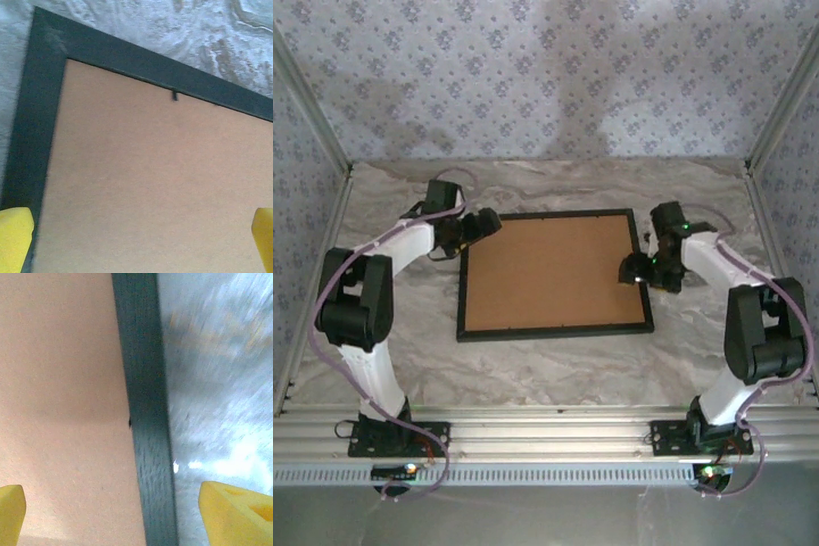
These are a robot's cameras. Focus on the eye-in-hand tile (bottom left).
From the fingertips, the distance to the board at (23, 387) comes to 3.6 in.
